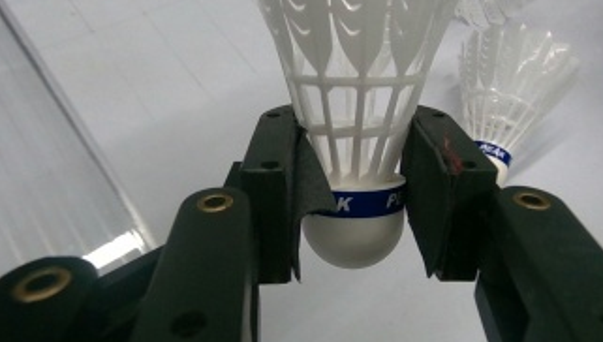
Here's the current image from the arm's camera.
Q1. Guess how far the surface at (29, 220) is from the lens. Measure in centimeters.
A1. 17.9

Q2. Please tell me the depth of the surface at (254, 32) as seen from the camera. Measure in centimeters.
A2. 24.3

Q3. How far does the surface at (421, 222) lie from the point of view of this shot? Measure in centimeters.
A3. 8.5

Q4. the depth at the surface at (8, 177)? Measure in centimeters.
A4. 18.7

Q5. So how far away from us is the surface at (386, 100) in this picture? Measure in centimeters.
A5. 7.7

